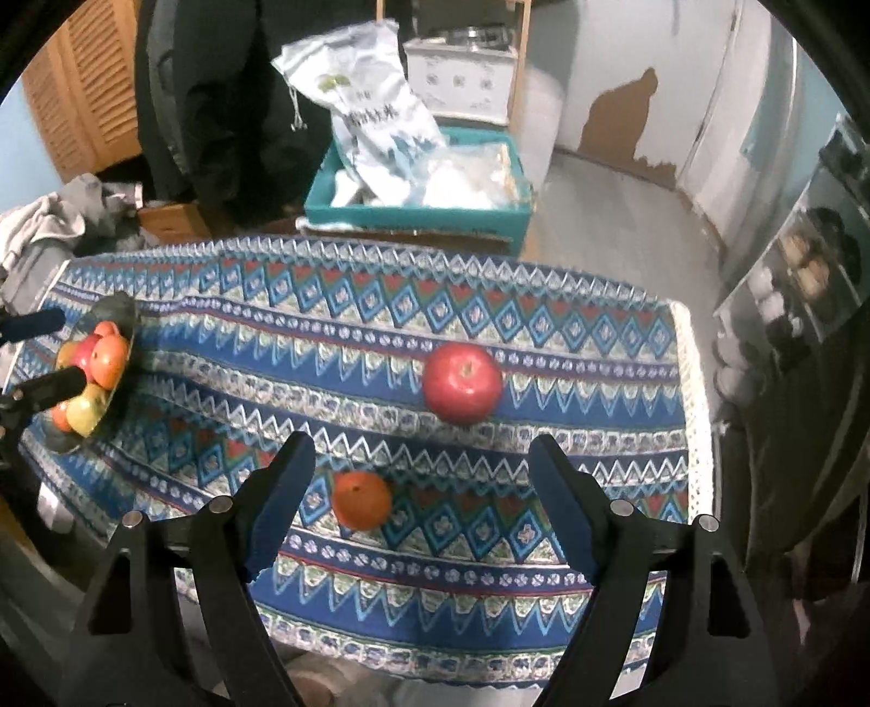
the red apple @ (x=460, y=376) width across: 6 centimeters.
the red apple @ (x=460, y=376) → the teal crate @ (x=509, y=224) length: 32 centimeters.
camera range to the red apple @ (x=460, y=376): 26 centimeters.
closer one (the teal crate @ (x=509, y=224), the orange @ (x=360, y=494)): The orange.
